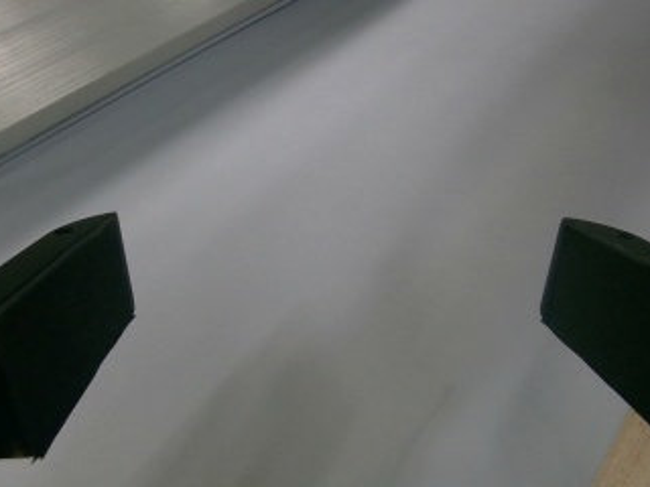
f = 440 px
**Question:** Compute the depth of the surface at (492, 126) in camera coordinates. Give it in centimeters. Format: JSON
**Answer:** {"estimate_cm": 21.3}

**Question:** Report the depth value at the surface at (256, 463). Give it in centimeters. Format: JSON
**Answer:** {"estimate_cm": 12.6}

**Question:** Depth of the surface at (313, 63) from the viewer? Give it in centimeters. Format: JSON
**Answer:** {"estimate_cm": 23.2}

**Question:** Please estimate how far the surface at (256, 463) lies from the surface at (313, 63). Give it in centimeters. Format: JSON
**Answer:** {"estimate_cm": 19.1}

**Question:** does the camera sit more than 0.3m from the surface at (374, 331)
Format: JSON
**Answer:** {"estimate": false}

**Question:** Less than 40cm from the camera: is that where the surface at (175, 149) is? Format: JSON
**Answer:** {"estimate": true}

